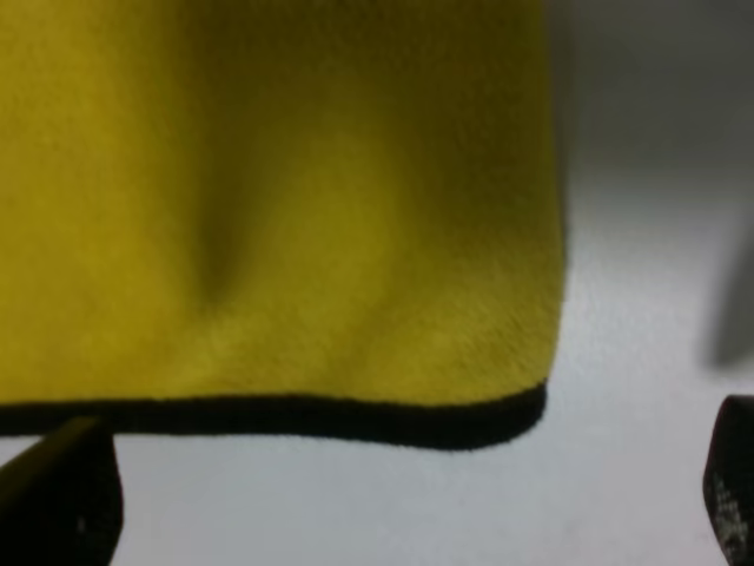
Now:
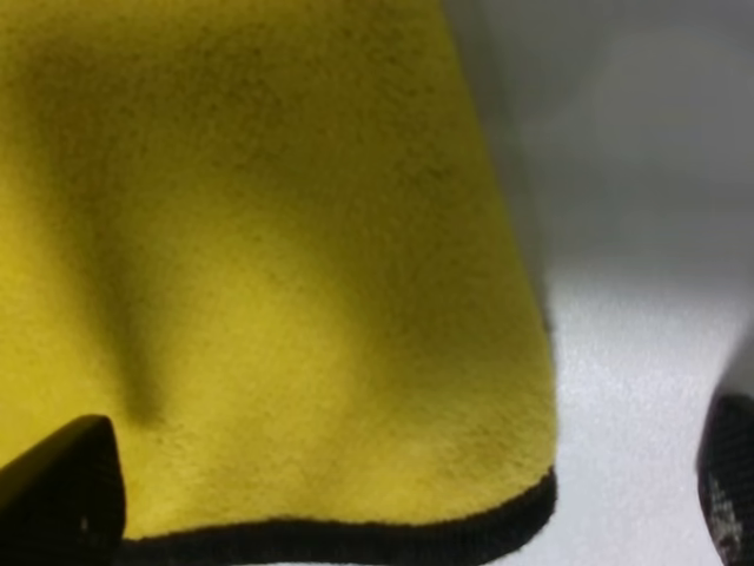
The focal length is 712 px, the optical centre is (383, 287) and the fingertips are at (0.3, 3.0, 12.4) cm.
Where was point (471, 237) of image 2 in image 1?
[524, 159]
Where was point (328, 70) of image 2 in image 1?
out of view
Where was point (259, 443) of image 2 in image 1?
[292, 325]
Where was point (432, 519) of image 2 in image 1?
[441, 402]
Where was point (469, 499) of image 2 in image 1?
[476, 389]
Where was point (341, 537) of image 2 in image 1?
[353, 416]
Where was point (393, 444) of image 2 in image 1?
[419, 332]
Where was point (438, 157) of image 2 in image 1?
[511, 81]
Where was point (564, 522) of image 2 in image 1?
[550, 430]
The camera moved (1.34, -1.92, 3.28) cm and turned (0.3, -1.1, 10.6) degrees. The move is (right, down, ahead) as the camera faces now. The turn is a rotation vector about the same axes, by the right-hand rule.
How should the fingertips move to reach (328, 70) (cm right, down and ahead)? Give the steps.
Same point in image 1: out of view, so can't triangulate
Estimated depth ≈ 10.9 cm
Right of the camera = (x - centre x) × depth / focal length = (328 - 383) × 10.9 / 712 = -0.8 cm
Down from the camera = (y - centre y) × depth / focal length = (70 - 287) × 10.9 / 712 = -3.3 cm
From the fingertips = (right, down, depth) - fingertips = (-0.8, -3.3, 10.9) - (0.3, 3.0, 12.4) = (-1.1, -6.3, -1.5) cm
Between the fingers? no
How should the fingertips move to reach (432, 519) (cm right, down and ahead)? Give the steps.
Same point in image 1: (441, 402)
Lens distortion: small
Without the rotation = (441, 402) rotated by (-0.3, 1.1, -10.6) degrees = (475, 392)
Shift in y = 392 - 519 = -127 px
Pixels from centre = 392 - 287 = 105 px
Depth = (focal length × move down - pixels from centre × move ahead) / shift = (712 × (-1.92) - 105 × 3.28) / (-127) = (-1367.04 - 344.4) / (-127) = -1711.44 / (-127) = 13.5 cm
Right of the camera = (x - centre x) × depth / focal length = (432 - 383) × 13.5 / 712 = 0.9 cm
Down from the camera = (y - centre y) × depth / focal length = (519 - 287) × 13.5 / 712 = 4.4 cm
From the fingertips = (right, down, depth) - fingertips = (0.9, 4.4, 13.5) - (0.3, 3.0, 12.4) = (0.6, 1.4, 1.1) cm
Between the fingers? maybe
